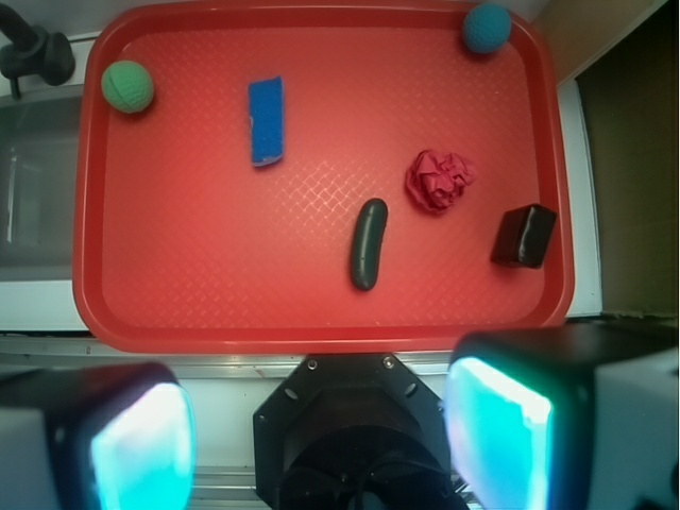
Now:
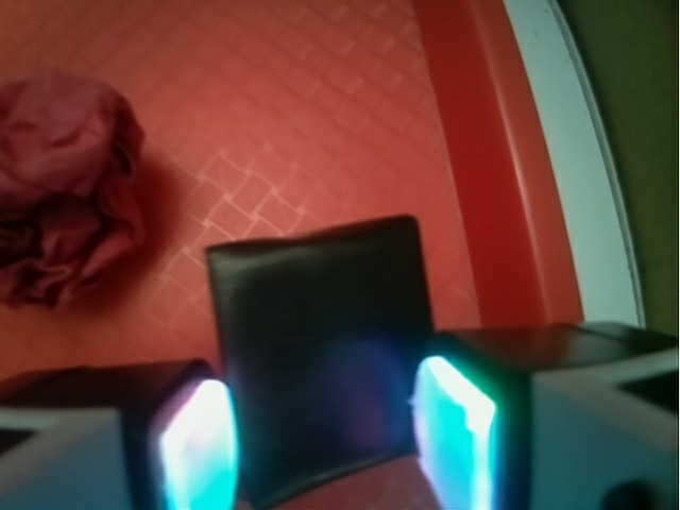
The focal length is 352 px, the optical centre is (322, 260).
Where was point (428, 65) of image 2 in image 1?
[537, 153]
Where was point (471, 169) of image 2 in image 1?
[547, 188]
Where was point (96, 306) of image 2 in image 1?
[438, 214]
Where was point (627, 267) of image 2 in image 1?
[598, 227]
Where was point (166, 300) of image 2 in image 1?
[457, 215]
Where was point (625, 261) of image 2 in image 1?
[597, 225]
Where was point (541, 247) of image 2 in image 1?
[564, 211]
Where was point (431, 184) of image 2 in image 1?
[534, 191]
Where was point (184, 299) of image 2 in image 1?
[462, 215]
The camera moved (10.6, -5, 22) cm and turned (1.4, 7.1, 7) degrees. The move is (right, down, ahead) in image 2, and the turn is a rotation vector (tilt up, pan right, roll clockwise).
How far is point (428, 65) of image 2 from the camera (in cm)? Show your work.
Match in image 1: (537, 153)
Lens distortion: too large to triangulate
Depth by eye ≈ 9.3 cm
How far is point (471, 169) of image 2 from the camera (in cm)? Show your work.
Match in image 1: (547, 188)
Lens distortion: too large to triangulate
Depth by eye ≈ 8.5 cm
